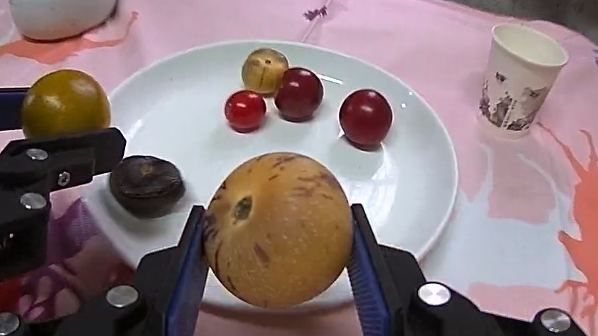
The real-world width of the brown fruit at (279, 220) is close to 3.7 cm.
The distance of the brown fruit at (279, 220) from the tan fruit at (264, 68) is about 25.4 cm.
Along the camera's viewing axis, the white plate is 32.8 cm out.
